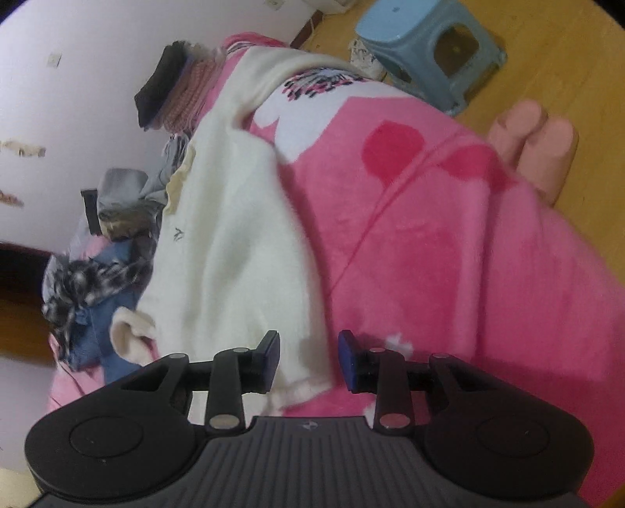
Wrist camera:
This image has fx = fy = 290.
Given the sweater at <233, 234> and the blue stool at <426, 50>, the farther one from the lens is the blue stool.
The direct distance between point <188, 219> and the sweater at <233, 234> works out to 11 cm.
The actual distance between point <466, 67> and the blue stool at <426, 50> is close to 14 cm.
